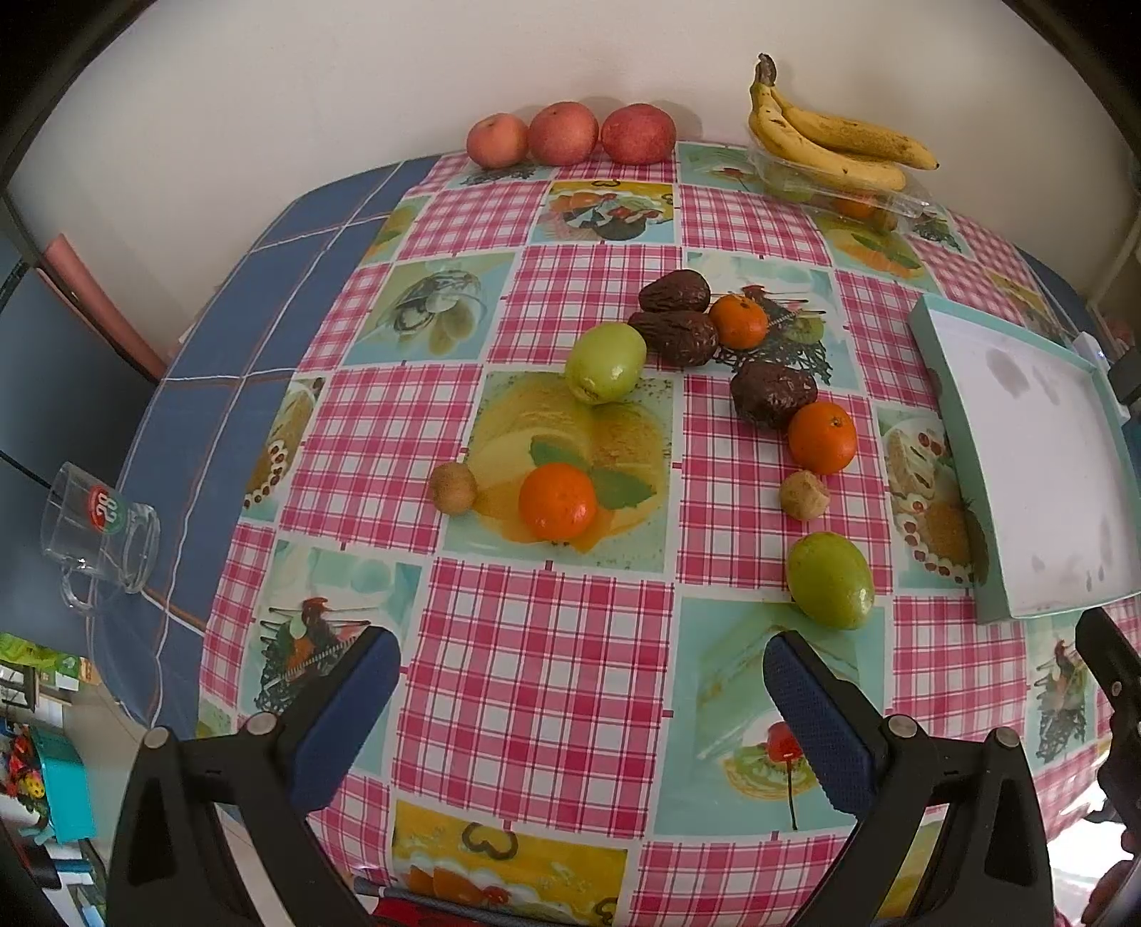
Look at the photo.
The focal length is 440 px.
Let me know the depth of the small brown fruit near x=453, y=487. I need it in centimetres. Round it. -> About 21 centimetres.
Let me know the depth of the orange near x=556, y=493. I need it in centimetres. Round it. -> About 20 centimetres.
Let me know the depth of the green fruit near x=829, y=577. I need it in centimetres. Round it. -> About 17 centimetres.
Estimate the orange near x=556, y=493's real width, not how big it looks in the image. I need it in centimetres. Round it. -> 4 centimetres, roughly.
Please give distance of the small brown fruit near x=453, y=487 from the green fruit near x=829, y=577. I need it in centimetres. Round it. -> Approximately 18 centimetres.
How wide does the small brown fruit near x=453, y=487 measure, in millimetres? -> The small brown fruit near x=453, y=487: about 24 millimetres.
